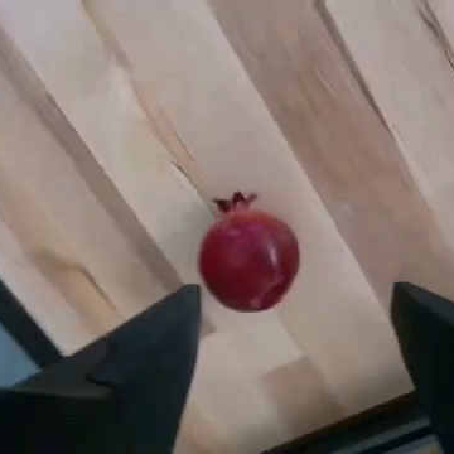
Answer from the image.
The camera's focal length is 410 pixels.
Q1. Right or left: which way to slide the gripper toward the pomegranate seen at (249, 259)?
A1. Left for the pomegranate seen at (249, 259).

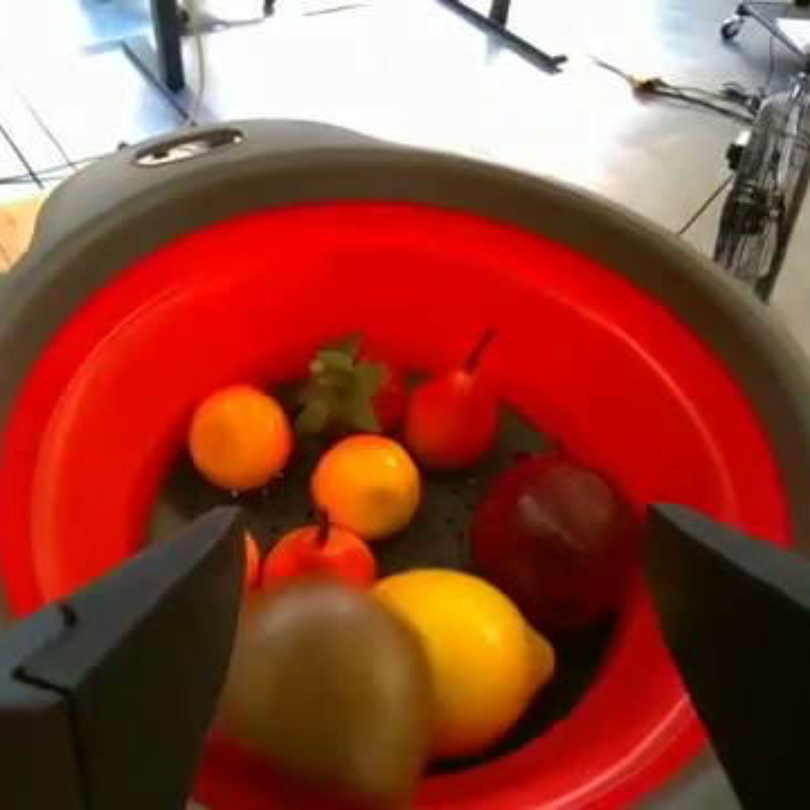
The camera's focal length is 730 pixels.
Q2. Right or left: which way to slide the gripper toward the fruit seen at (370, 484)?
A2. Left for the fruit seen at (370, 484).

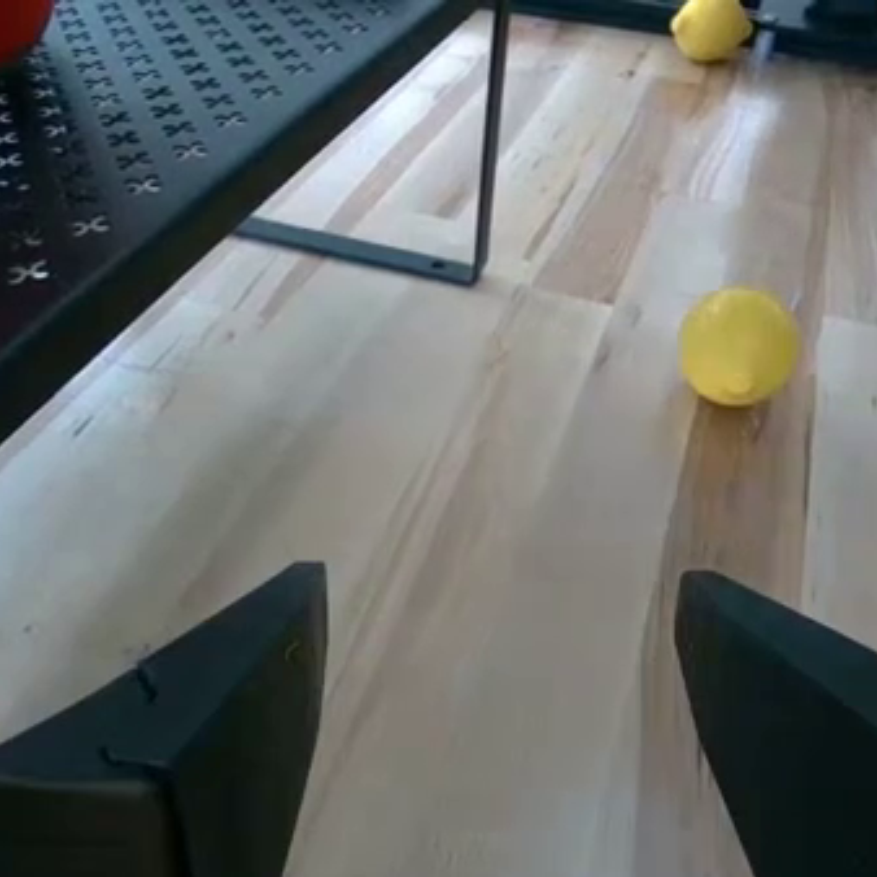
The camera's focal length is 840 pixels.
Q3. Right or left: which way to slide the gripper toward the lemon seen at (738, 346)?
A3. Right for the lemon seen at (738, 346).

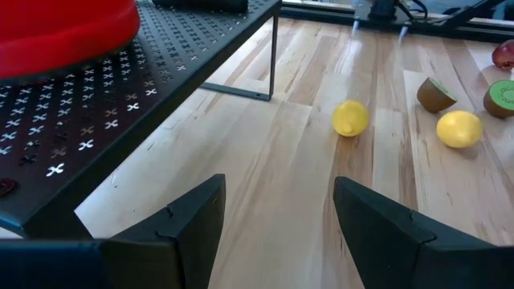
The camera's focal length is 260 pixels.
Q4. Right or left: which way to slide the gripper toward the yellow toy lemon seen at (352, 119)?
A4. Right for the yellow toy lemon seen at (352, 119).

